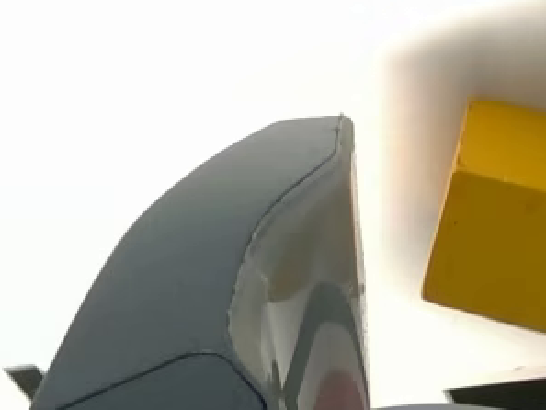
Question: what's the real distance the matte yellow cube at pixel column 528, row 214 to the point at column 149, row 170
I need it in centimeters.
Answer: 12.8

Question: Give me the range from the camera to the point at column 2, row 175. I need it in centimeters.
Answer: 26.3

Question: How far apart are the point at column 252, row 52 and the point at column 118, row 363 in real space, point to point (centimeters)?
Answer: 14.1

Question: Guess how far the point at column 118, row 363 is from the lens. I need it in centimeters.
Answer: 7.7

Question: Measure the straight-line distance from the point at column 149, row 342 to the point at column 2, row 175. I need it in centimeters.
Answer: 20.4

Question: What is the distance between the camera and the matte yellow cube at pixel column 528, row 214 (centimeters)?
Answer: 15.8

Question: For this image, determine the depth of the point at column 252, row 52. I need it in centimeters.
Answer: 20.4

